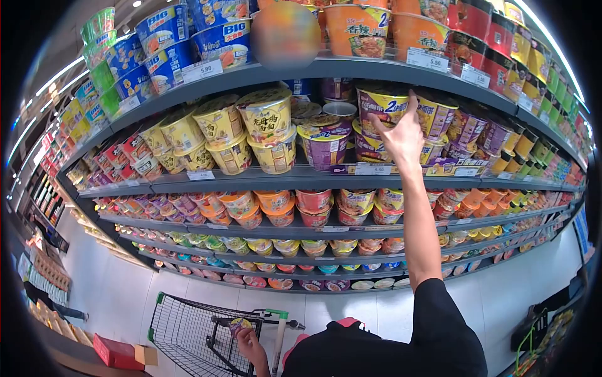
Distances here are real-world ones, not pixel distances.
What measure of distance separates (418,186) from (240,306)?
1631 millimetres

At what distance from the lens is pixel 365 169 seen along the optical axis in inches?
19.26

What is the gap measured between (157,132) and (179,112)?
0.09 m

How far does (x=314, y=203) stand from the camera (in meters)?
0.66

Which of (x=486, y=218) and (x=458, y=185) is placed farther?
(x=486, y=218)

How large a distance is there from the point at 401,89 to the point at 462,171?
0.33 m

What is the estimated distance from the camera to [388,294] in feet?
4.21

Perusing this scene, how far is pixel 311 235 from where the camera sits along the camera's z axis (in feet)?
2.44

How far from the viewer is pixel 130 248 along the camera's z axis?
50.92 inches

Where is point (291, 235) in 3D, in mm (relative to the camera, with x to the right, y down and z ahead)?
(-47, 148, 748)

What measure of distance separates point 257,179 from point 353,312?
4.342 feet

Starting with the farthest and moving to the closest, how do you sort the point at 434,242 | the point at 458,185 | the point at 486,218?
1. the point at 486,218
2. the point at 458,185
3. the point at 434,242

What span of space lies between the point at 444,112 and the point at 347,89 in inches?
12.74

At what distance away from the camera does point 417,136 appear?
33.6 centimetres

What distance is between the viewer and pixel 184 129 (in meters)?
0.43

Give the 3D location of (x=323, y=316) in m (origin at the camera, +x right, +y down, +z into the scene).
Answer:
(0.158, 0.947, 1.328)

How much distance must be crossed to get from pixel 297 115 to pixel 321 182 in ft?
0.70

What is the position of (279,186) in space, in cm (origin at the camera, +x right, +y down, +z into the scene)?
(-7.6, -3.4, 59.4)

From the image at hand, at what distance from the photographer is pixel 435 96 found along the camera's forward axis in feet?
1.19

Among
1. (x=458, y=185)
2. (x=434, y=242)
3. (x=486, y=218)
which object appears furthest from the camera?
(x=486, y=218)

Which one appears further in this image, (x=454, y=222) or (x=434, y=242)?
(x=454, y=222)

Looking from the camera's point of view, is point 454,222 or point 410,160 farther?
point 454,222

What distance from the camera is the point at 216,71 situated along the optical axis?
296mm
